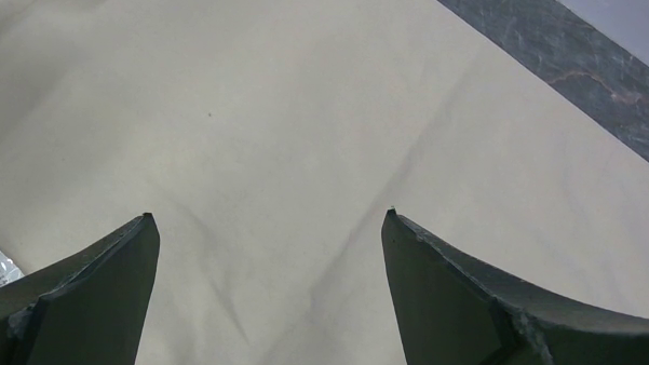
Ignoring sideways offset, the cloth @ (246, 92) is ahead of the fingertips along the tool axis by 19.2 cm.
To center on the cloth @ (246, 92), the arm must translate left.
